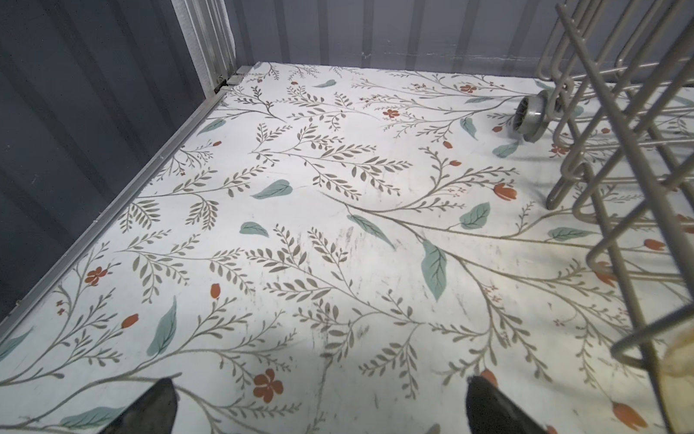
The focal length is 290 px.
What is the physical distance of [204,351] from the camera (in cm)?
14.9

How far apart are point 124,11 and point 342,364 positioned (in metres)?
0.371

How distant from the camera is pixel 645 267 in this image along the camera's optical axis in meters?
0.188

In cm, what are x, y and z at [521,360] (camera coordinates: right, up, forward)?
(8.6, -6.7, 15.2)

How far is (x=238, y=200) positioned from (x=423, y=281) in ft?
0.479

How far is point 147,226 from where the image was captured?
8.06 inches

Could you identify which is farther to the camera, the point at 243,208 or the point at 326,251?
the point at 243,208

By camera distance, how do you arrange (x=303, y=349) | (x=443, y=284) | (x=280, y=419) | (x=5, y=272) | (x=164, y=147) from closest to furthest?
(x=280, y=419) < (x=303, y=349) < (x=443, y=284) < (x=5, y=272) < (x=164, y=147)

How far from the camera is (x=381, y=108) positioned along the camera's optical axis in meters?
0.304

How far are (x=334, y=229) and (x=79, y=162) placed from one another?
0.253 meters

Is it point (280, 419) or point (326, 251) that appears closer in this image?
point (280, 419)

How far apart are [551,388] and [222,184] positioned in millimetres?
240

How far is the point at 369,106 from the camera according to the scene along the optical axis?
1.008ft

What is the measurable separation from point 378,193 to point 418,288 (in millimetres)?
78

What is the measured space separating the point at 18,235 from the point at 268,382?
0.244 metres

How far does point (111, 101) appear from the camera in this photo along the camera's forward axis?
0.277 m

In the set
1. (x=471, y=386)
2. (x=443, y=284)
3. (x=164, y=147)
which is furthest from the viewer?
(x=164, y=147)

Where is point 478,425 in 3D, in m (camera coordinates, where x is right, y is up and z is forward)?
(0.039, -0.059, 0.089)

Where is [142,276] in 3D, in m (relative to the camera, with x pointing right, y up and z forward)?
(-0.134, -0.036, 0.178)

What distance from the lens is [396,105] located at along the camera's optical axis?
308mm

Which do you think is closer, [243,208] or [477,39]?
[243,208]

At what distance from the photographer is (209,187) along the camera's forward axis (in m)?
0.231

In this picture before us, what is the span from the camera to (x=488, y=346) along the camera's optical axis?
15.5cm
